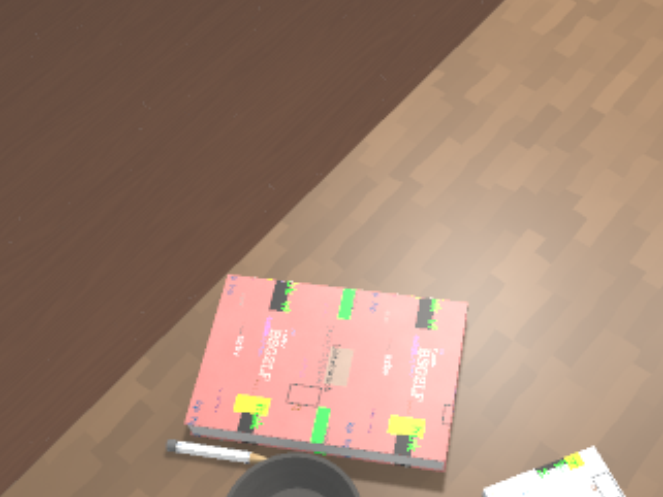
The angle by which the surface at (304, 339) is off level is 0 degrees.
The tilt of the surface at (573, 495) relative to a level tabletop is 10 degrees.
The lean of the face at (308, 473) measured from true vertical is 36 degrees.
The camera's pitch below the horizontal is 56 degrees.
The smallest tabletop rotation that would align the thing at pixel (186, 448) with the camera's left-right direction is 11 degrees.
